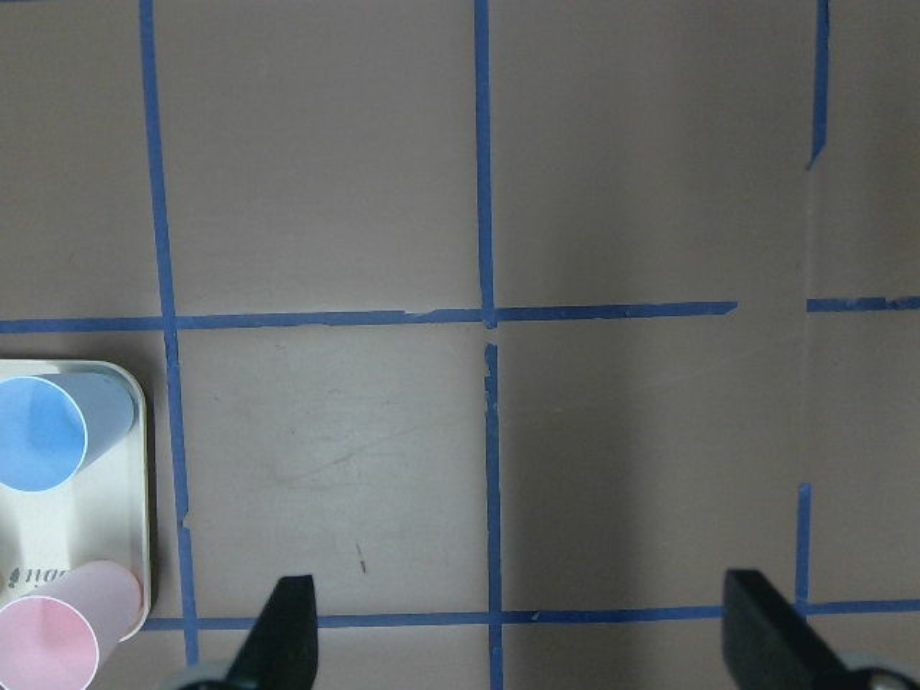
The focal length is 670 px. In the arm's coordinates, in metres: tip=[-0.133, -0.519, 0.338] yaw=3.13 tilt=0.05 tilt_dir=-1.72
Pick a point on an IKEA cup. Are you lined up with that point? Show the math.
IKEA cup: pixel (62, 420)
Going straight down, the gripper lands at: (481, 392)
Error right in the picture ≈ -0.309 m
Error up in the picture ≈ -0.012 m
Picture right, in the arm's axes = (cos(yaw), sin(yaw)) = (cos(3.13), sin(3.13)) = (-1.000, 0.012)
Picture up, in the arm's axes = (-sin(yaw), cos(yaw)) = (-0.012, -1.000)
Move = error right × picture right + error up × picture up = -0.309 × (-1.000, 0.012) + (-0.012) × (-0.012, -1.000) = (0.309, 0.008) m
New position = tip + move = (-0.133, -0.519) + (0.309, 0.008) = (0.176, -0.511) m
Distance to move = √(0.309² + 0.008²) = 0.309 m
Lined up (within 0.02 m)? 0.309 ≥ 0.02, so no
